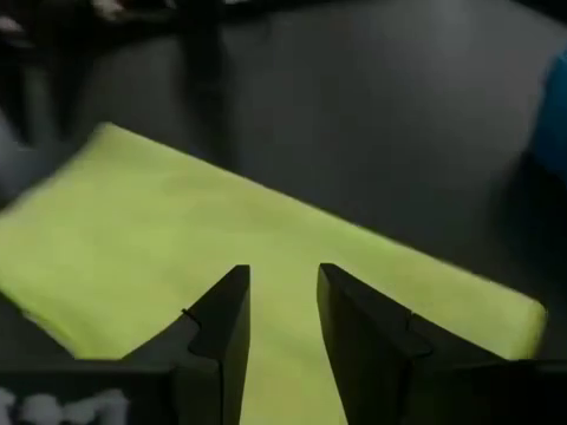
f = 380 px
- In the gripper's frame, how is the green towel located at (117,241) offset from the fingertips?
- left 9.4 cm / down 4.7 cm / forward 12.8 cm
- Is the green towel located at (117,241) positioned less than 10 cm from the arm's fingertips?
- no
